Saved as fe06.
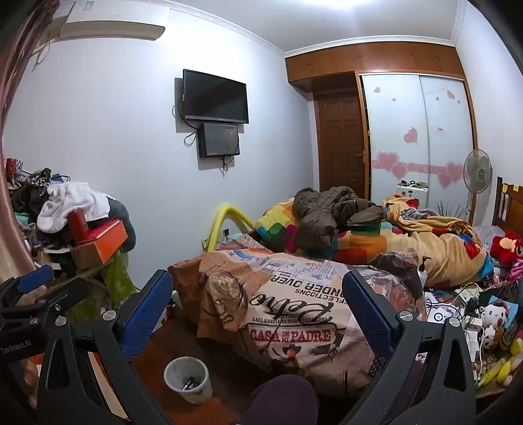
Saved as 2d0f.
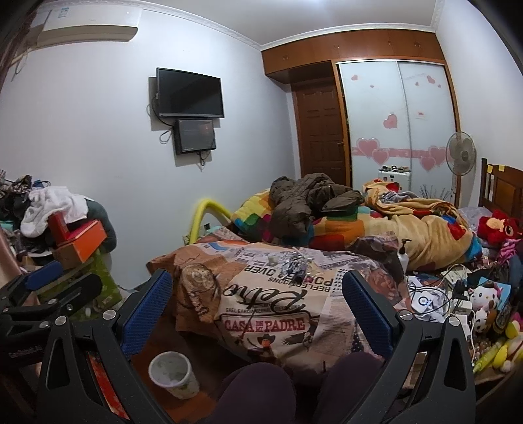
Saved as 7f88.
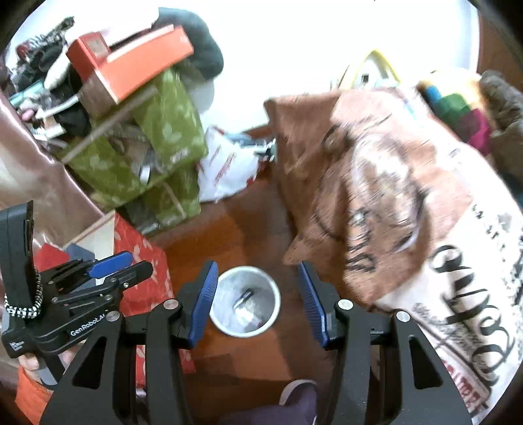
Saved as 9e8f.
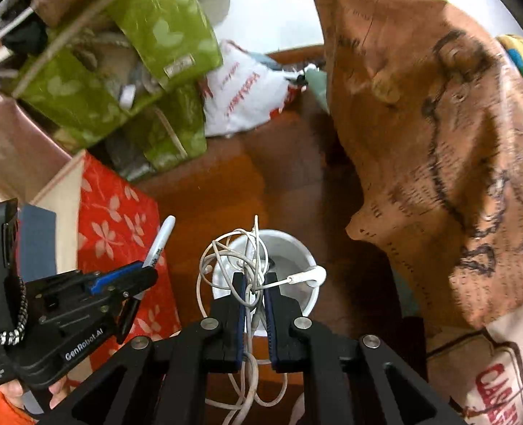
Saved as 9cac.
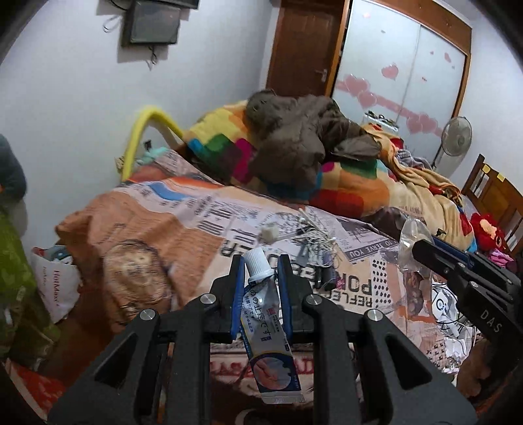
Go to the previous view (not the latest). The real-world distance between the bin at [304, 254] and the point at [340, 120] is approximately 9.3 in.
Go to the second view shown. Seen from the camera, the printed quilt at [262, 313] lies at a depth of 22.2 in.
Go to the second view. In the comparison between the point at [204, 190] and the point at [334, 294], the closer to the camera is the point at [334, 294].
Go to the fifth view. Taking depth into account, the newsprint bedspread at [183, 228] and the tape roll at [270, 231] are 7.5 in apart.
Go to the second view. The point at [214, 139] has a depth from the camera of 67.4 in.
